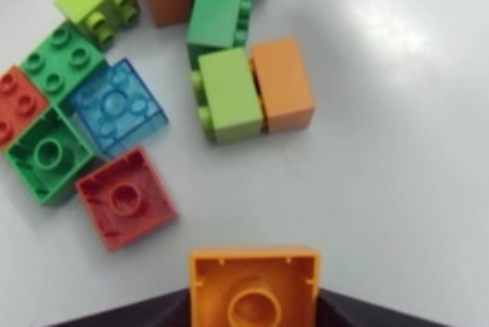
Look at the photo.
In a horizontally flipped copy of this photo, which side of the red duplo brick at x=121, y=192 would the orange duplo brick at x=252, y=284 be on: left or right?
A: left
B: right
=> A
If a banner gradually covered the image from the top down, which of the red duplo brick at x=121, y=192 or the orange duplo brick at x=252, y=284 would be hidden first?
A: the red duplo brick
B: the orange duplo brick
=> A
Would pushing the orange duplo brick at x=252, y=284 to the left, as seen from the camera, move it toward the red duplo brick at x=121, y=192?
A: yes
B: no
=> A
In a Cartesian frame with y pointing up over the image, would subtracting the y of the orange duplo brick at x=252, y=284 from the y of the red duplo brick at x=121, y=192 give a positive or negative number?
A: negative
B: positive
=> B
